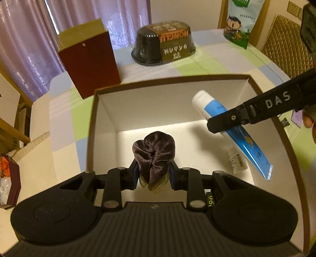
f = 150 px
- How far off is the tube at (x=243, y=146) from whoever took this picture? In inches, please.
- around 5.5in
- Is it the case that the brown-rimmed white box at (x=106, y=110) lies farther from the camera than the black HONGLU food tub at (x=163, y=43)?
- no
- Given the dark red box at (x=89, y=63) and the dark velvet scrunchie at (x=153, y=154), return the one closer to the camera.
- the dark velvet scrunchie
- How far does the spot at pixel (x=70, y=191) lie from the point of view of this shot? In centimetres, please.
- around 6.3cm
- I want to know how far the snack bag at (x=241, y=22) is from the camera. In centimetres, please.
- around 37.2cm
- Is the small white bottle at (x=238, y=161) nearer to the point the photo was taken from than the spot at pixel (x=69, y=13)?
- yes
